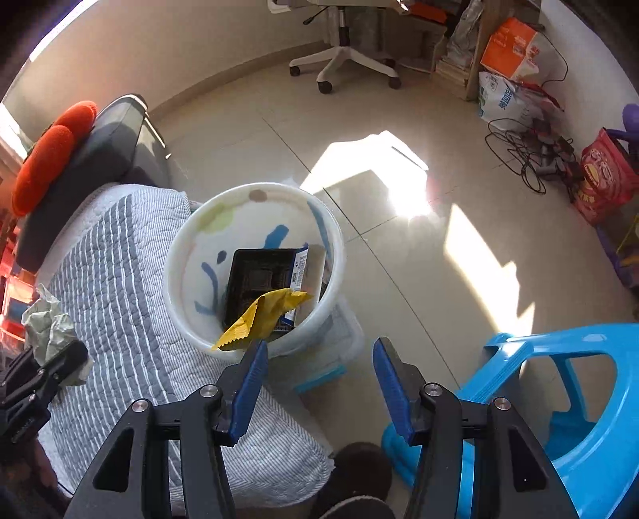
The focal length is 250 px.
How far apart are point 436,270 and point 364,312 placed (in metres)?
0.196

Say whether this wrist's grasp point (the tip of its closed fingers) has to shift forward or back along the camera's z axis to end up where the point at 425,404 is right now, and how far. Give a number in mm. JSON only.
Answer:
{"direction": "back", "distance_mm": 61}

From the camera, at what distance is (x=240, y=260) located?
1.094ft

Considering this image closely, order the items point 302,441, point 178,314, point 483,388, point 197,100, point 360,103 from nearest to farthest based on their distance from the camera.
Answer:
point 178,314
point 302,441
point 483,388
point 360,103
point 197,100

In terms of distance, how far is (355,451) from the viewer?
0.391 meters

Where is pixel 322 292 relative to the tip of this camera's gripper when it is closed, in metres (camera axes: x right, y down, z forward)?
(0.001, -0.022, 0.142)

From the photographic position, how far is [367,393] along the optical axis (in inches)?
17.57

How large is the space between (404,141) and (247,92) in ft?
2.787

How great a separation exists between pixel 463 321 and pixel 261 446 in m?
0.465

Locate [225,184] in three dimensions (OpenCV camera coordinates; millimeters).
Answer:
(-300, -297, 690)

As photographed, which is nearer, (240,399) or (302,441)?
(240,399)

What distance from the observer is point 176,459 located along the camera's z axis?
0.187 meters

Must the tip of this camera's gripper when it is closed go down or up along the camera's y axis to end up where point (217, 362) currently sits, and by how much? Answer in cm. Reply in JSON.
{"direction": "down", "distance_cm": 5.9}

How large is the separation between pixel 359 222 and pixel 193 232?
1.370 ft

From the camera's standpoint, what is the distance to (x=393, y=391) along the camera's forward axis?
0.081 m

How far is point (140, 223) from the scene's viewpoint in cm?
31.2

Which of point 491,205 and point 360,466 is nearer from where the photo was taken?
point 360,466

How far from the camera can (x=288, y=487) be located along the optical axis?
0.667 ft

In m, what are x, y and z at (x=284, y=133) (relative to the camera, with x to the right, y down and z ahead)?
(-0.128, -0.514, 0.754)

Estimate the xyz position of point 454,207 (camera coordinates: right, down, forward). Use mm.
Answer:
(359, -194, 576)

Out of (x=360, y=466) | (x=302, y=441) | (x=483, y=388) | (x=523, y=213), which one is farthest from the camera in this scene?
(x=523, y=213)

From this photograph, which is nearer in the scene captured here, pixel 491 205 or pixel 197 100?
pixel 491 205

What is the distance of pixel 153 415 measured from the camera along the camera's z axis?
0.058 m

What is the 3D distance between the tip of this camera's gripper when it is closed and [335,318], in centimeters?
25.4

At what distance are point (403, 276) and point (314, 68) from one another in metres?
1.240

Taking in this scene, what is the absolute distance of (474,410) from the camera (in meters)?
0.063

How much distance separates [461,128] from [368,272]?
28.65 inches
